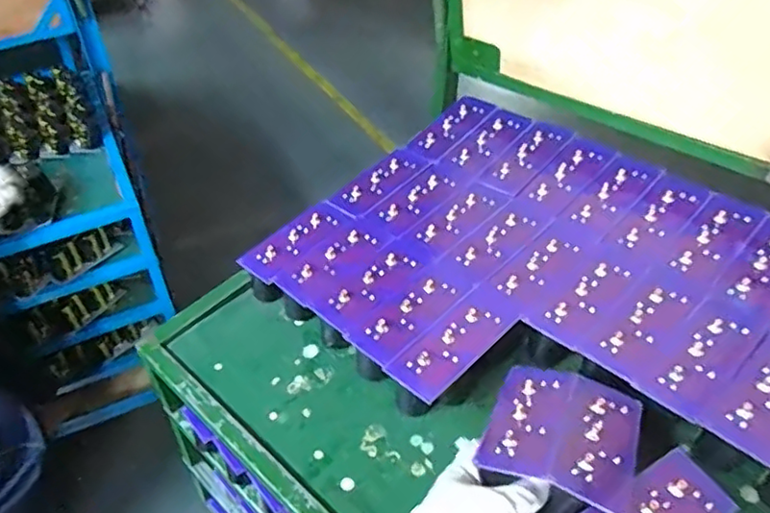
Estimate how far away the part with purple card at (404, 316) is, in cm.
62.7
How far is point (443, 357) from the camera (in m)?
0.568
